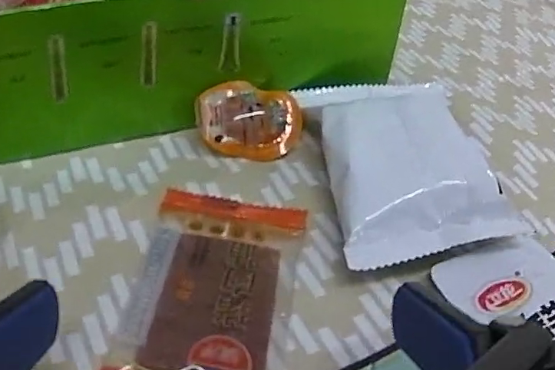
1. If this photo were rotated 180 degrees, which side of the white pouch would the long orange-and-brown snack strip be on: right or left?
right
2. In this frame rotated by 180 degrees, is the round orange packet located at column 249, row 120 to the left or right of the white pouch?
right
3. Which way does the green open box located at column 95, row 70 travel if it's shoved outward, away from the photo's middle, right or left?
left
